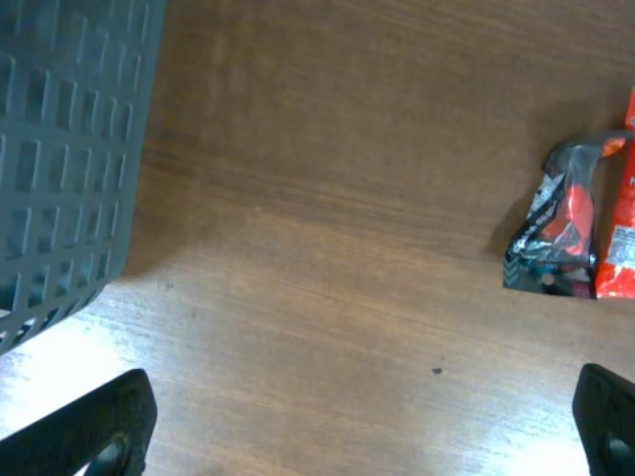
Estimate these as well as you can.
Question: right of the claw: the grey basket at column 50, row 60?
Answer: no

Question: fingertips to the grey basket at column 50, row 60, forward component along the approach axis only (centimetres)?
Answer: roughly 17.2 cm

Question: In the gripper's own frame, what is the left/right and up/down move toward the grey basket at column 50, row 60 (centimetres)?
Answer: 16.7 cm to the left, then 5.8 cm up

